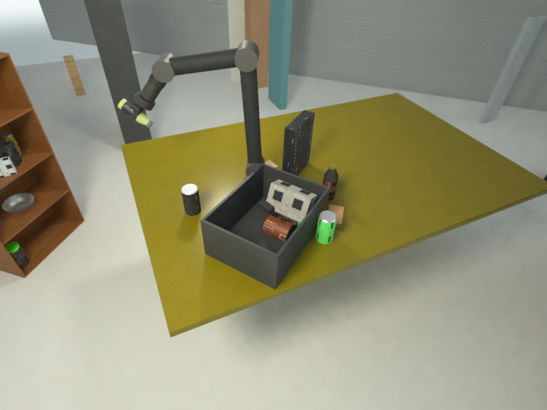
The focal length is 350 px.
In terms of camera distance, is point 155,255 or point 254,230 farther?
point 254,230

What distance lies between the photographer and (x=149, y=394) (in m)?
1.604

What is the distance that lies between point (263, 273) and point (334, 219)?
1.065 ft

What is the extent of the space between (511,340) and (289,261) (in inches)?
58.90

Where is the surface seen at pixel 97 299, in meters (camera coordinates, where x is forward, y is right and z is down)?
(1.968, -0.997, 0.536)

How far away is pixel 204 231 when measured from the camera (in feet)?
3.896

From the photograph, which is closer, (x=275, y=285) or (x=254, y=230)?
(x=275, y=285)

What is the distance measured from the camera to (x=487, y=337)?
6.150 ft

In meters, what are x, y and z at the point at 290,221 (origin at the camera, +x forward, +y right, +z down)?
(1.347, 0.068, 0.062)

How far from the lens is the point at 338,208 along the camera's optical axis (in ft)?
4.776

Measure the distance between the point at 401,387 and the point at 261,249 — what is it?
1143mm

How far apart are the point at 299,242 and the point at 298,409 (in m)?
0.877

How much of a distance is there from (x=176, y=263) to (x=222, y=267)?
0.541 ft

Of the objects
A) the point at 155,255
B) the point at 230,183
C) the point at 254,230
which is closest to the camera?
the point at 155,255

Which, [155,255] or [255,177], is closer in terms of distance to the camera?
[155,255]

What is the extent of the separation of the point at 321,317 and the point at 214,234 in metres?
1.039

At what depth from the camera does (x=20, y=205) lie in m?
2.103

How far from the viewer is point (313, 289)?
2.068 meters

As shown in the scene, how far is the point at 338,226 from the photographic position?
1400 mm

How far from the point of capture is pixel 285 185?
50.75 inches

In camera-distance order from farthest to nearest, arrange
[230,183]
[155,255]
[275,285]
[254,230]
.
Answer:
1. [230,183]
2. [254,230]
3. [155,255]
4. [275,285]

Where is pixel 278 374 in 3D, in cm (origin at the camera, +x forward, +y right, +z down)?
(169.3, 2.5, 82.4)

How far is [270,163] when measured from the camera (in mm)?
1656
